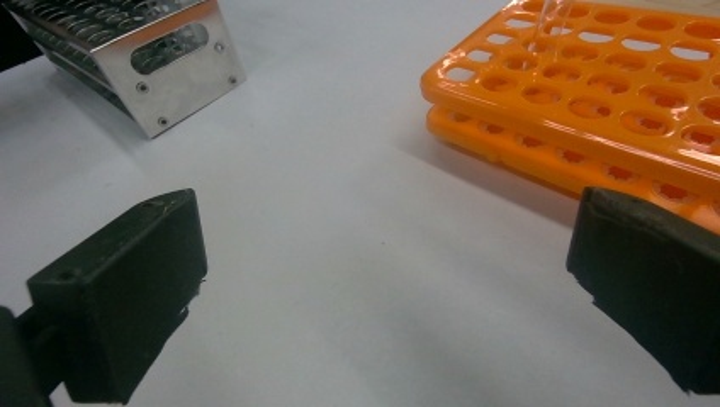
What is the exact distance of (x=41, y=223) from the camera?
0.251m

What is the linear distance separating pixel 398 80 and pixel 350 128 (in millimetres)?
67

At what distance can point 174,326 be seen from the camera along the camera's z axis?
0.073 meters

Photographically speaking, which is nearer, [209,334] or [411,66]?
[209,334]

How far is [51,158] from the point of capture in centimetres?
30.2

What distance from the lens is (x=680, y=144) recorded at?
0.146 meters

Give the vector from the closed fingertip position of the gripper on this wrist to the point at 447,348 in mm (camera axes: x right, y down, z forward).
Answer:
(28, 55, 43)

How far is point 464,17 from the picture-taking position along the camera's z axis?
1.162ft

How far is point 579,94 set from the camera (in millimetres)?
176

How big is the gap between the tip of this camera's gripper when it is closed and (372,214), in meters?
0.098

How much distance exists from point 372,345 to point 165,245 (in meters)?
0.113

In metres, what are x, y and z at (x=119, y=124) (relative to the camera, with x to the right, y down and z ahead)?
(-0.210, -0.069, 0.321)

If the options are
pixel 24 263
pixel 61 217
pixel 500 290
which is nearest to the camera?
pixel 500 290

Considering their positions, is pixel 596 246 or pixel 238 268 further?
pixel 238 268

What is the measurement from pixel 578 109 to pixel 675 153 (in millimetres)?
43

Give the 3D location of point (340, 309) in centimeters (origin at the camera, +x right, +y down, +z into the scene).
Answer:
(-0.9, 5.0, 17.5)

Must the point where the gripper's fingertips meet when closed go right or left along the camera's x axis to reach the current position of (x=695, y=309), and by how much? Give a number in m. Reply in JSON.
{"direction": "right", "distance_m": 0.046}

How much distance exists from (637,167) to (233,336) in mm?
194

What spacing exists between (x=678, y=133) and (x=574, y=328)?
0.297 ft

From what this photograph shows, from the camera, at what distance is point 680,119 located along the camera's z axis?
15.4cm

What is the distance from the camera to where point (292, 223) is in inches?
8.49

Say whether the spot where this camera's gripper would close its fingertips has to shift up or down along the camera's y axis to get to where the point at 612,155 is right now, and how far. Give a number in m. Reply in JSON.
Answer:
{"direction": "up", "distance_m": 0.027}

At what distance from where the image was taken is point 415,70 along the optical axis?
0.306 metres

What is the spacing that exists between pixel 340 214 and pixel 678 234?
166mm

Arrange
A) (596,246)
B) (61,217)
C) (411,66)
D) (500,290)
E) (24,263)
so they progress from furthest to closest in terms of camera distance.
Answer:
(411,66) → (61,217) → (24,263) → (500,290) → (596,246)

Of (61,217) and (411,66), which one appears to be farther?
(411,66)

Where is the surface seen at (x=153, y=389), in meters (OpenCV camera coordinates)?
(-0.092, 0.083, 0.163)
